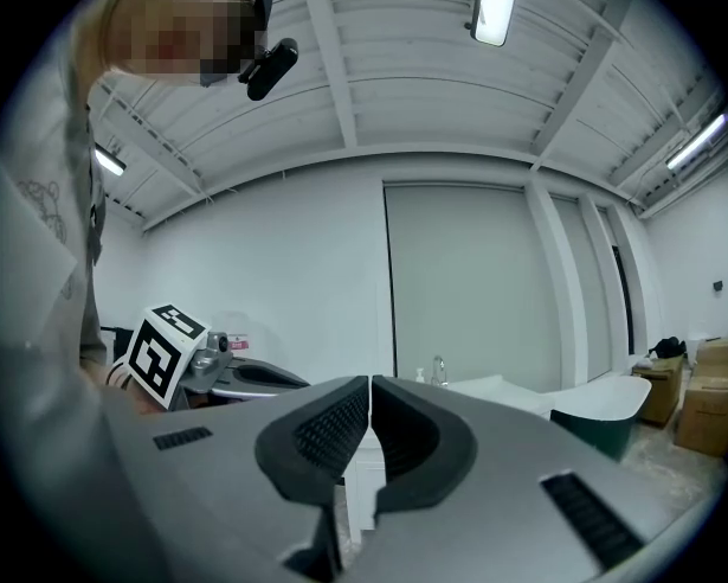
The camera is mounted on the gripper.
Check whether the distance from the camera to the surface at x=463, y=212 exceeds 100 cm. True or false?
true
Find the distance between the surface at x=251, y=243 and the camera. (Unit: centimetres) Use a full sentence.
From the viewpoint of this photo, the surface at x=251, y=243 is 138.3 cm away.
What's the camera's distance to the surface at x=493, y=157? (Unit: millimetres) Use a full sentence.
The range from the camera to the surface at x=493, y=157 is 1255 mm.
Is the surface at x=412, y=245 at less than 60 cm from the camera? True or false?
false
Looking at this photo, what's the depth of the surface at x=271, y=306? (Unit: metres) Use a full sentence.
The camera is separated from the surface at x=271, y=306 by 1.250 m.
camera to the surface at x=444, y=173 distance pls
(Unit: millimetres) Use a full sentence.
In this image, the depth of the surface at x=444, y=173 is roughly 1337 mm.
